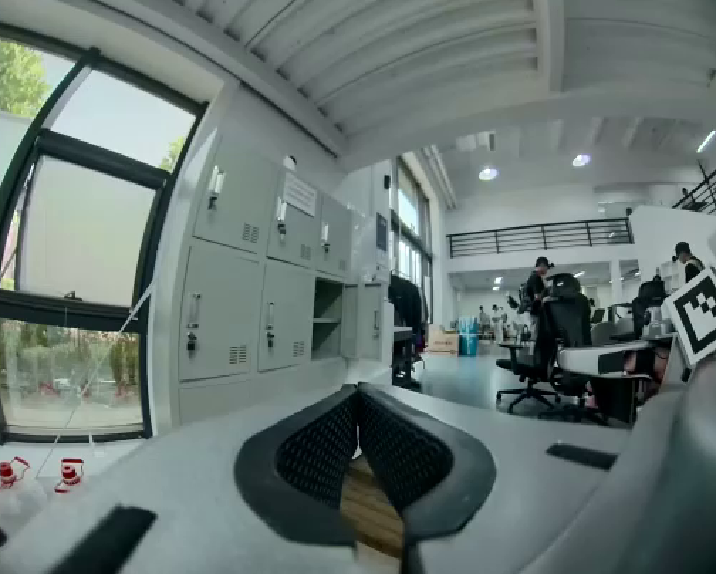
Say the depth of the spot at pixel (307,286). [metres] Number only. 0.99
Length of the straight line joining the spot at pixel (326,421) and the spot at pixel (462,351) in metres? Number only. 4.99
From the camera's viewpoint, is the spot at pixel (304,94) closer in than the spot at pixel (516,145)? Yes.
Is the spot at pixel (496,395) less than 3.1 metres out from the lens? Yes.
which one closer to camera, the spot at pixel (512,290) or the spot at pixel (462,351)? spot at pixel (462,351)
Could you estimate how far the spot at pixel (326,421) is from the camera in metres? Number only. 0.08
